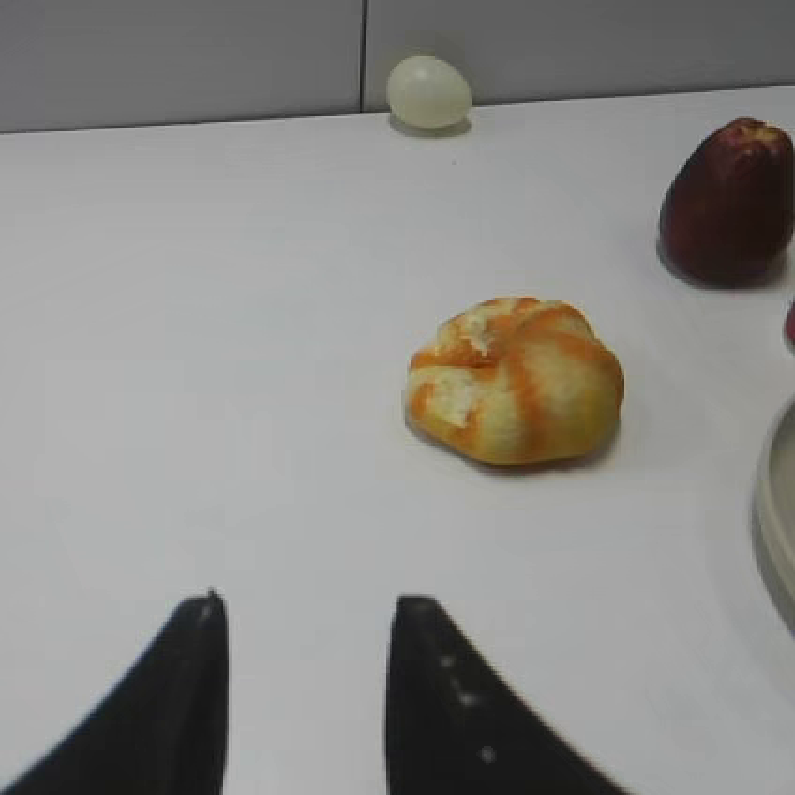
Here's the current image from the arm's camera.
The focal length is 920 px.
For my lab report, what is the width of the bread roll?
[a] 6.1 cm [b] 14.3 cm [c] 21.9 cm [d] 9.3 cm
[d]
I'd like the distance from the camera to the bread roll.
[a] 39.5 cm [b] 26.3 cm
[a]
